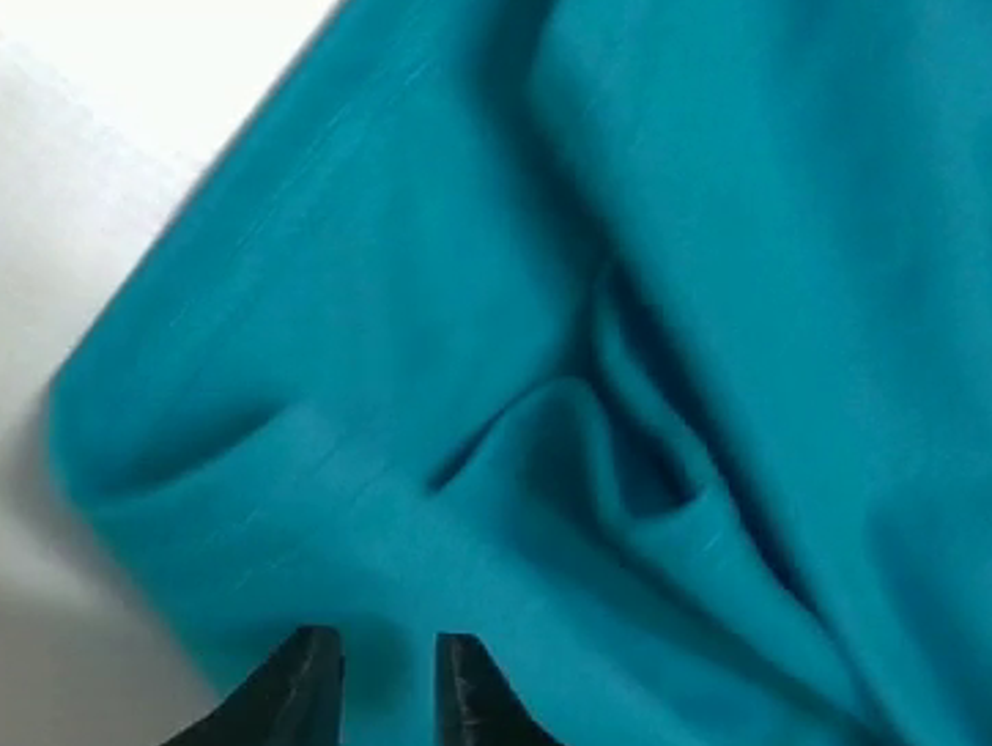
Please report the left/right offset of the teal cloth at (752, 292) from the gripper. Right by 5.8 cm.
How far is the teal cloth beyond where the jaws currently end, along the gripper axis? 5.9 cm.
